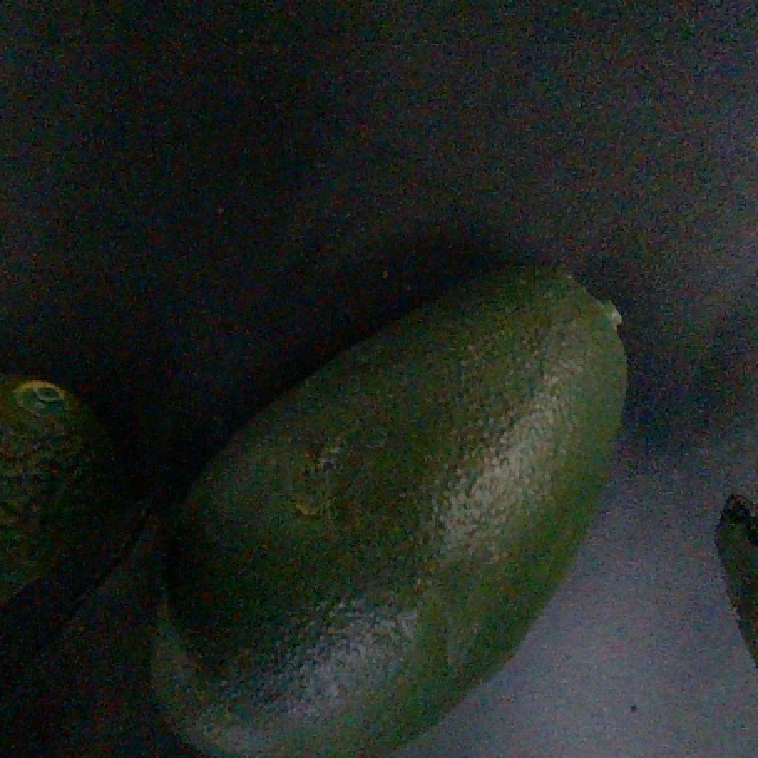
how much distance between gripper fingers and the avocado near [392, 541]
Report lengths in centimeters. 1.6 cm
